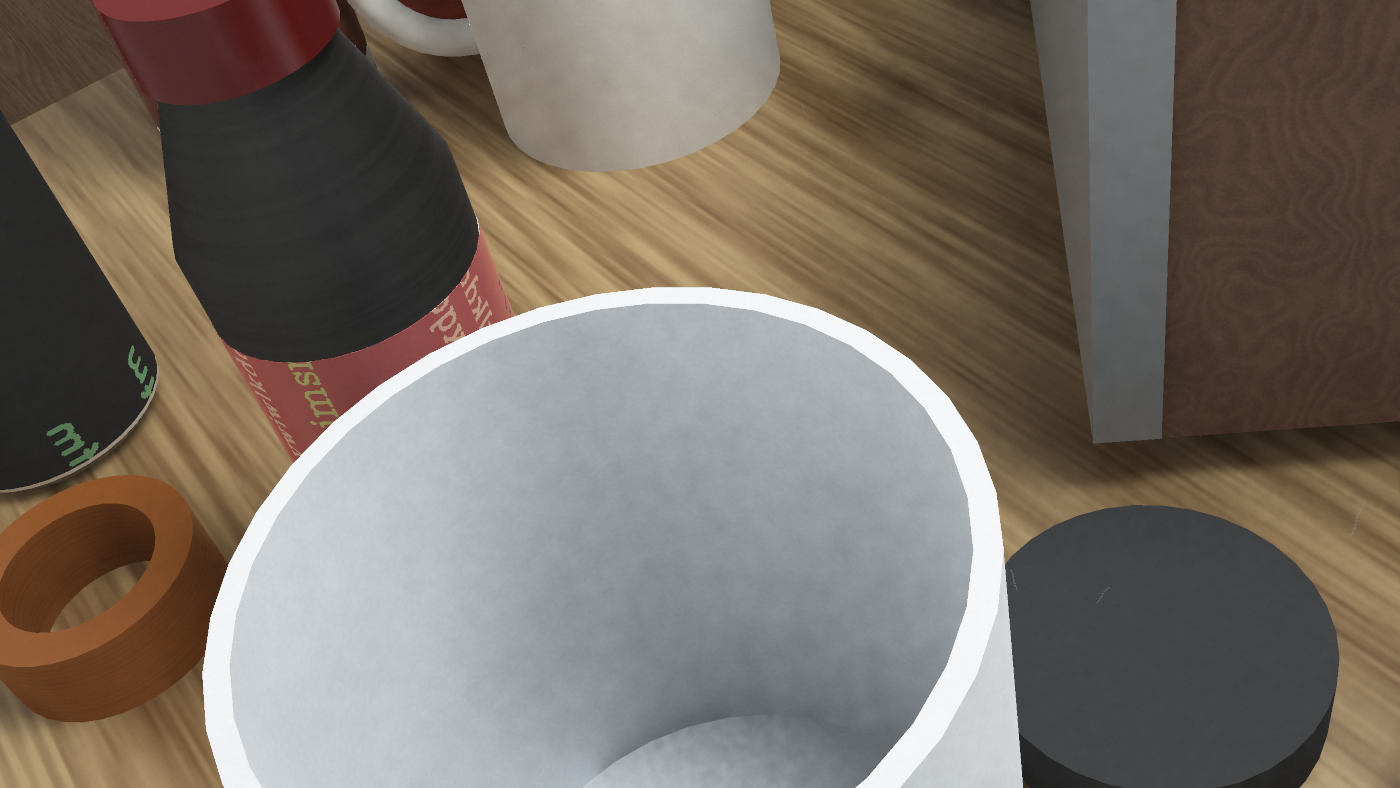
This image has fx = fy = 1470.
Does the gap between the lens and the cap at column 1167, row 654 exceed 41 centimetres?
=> no
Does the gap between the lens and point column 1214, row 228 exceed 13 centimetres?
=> yes
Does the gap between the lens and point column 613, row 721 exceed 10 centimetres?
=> yes
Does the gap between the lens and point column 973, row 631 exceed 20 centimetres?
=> no
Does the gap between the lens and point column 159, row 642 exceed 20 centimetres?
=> yes
